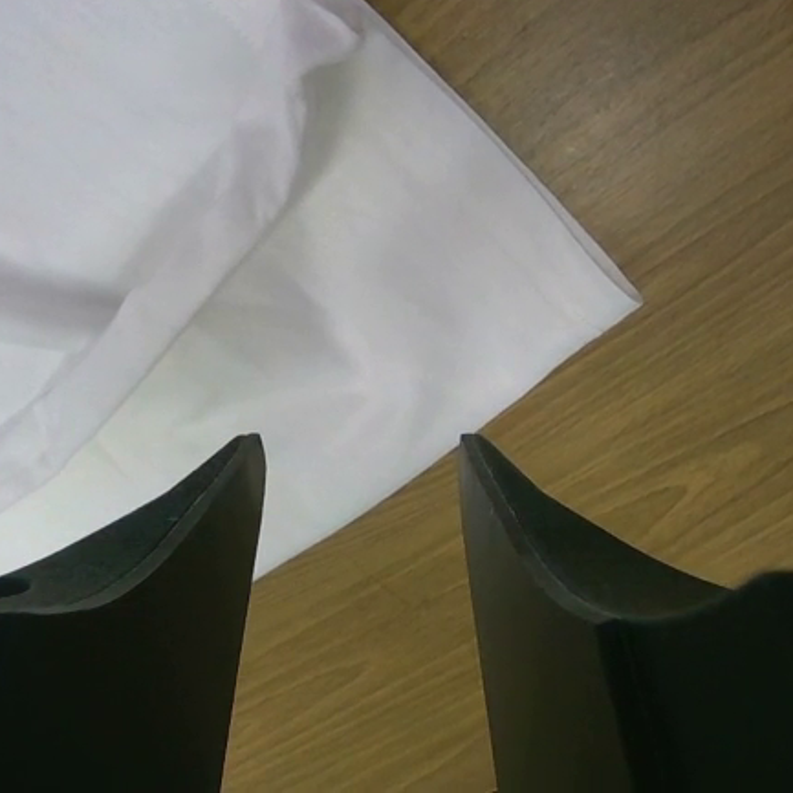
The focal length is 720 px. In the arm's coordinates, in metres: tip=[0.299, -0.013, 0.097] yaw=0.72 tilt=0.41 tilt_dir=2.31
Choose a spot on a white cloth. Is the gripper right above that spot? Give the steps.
White cloth: pixel (422, 284)
Going straight down, the gripper lands at: (370, 301)
Offset right in the image: about 0.016 m
Offset up in the image: about 0.005 m
Image right, in the arm's axes = (cos(yaw), sin(yaw)) = (cos(0.72), sin(0.72)) = (0.752, 0.659)
Image up, in the arm's axes = (-sin(yaw), cos(yaw)) = (-0.659, 0.752)
Move = offset right * image right + offset up * image up = 0.016 * (0.752, 0.659) + 0.005 * (-0.659, 0.752) = (0.009, 0.014) m
Goal = tip + move = (0.299, -0.013) + (0.009, 0.014) = (0.308, 0.001) m
Distance to move = sqrt(0.009^2 + 0.014^2) = 0.017 m
Lined up (within 0.02 m)? 0.017 < 0.02, so yes
